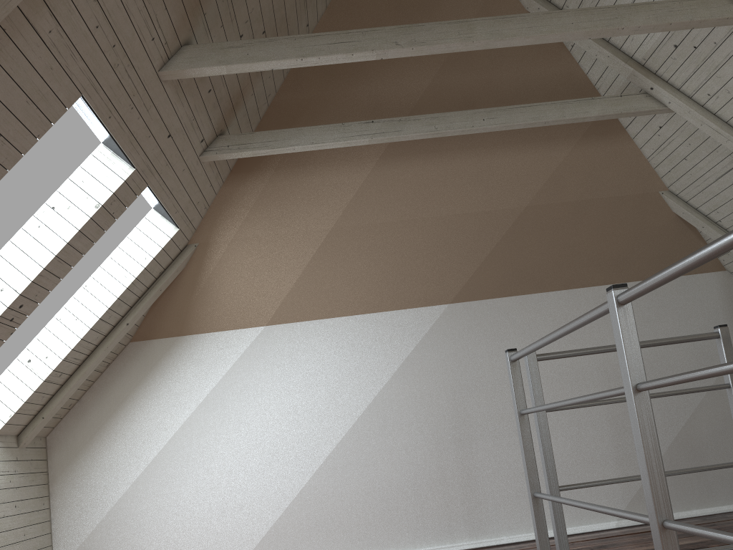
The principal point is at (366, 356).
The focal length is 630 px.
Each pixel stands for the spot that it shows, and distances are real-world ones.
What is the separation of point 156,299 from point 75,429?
0.80 metres

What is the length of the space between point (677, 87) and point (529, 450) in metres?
1.84

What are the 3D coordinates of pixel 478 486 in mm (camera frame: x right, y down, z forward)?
(590, 683, 3313)

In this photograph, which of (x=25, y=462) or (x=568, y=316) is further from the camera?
(x=568, y=316)

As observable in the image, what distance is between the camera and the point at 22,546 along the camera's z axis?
2.90 metres

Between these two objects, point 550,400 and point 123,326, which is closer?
point 123,326

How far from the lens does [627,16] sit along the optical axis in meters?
2.16

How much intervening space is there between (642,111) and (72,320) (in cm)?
272

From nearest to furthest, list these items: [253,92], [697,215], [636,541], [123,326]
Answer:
[253,92] < [636,541] < [123,326] < [697,215]

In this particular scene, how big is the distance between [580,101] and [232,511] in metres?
2.56

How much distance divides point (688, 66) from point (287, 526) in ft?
9.10

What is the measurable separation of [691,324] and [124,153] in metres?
2.99

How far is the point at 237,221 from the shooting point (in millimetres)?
3115

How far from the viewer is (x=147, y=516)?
3226 millimetres

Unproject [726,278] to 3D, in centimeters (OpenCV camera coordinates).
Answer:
(202, -44, 354)

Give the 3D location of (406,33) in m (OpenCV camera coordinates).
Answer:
(0.13, -1.09, 2.12)

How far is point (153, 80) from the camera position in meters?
2.07

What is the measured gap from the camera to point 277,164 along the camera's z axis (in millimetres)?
3010

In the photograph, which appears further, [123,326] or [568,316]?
[568,316]

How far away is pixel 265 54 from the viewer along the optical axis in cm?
208

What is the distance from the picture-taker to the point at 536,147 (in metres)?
3.10

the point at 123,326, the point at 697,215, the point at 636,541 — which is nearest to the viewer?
the point at 636,541

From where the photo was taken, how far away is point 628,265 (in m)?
3.46
